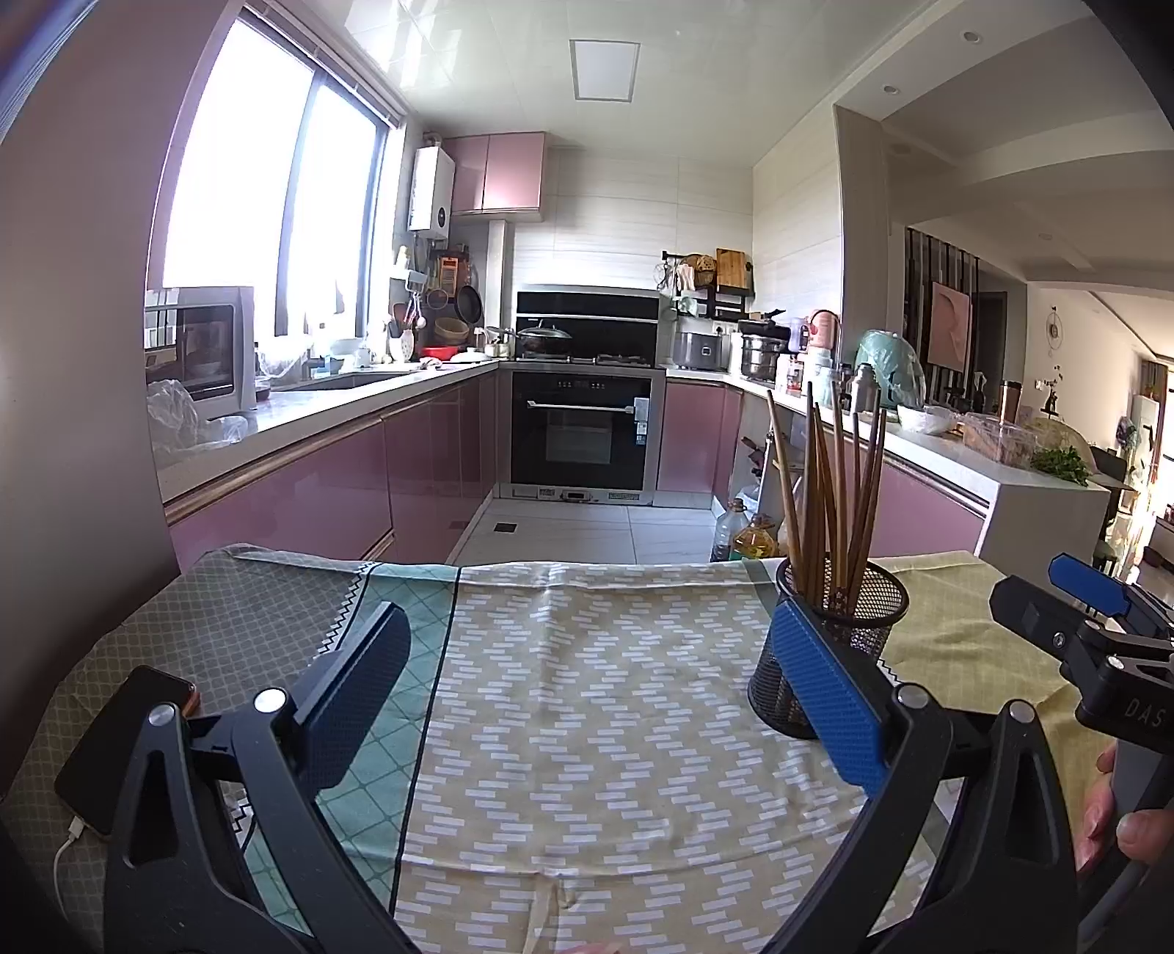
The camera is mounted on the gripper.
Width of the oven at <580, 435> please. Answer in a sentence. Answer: In reality, the oven at <580, 435> is 2.8 ft wide.
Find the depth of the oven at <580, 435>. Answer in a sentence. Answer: Along the camera's viewing axis, the oven at <580, 435> is 8.1 ft out.
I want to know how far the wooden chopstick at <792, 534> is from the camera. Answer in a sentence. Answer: Measured from the camera, the wooden chopstick at <792, 534> is 0.9 ft away.
